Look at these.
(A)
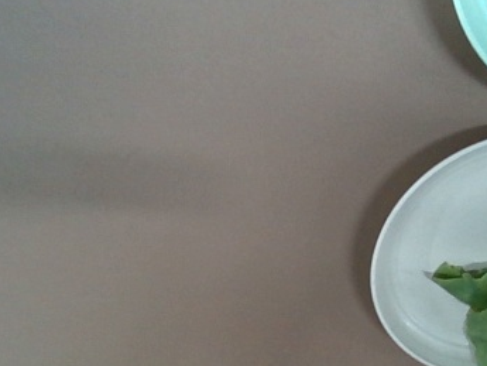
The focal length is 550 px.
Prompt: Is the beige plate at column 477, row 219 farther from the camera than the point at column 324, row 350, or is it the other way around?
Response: The point at column 324, row 350

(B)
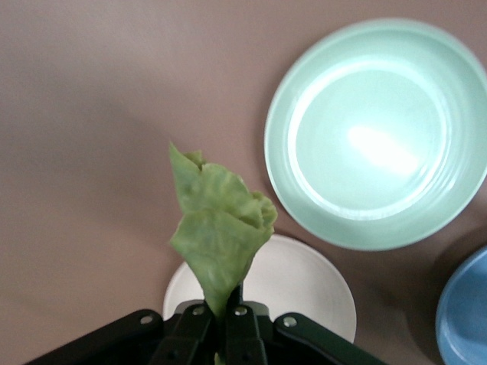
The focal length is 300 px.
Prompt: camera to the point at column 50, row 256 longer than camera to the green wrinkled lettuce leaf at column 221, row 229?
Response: Yes

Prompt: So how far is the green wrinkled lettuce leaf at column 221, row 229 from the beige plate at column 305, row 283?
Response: Around 217 mm

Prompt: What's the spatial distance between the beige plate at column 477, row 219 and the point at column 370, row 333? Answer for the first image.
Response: Around 123 mm

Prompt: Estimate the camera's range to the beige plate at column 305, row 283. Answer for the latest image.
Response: Around 311 mm

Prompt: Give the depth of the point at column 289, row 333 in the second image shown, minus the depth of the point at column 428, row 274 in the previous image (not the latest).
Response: -286 mm

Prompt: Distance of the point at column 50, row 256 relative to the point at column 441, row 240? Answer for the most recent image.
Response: Around 419 mm

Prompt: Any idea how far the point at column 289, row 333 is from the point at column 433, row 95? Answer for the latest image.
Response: Around 258 mm

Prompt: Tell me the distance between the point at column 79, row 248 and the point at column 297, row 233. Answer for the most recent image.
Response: Around 239 mm

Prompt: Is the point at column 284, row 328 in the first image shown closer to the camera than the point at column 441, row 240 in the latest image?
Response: No

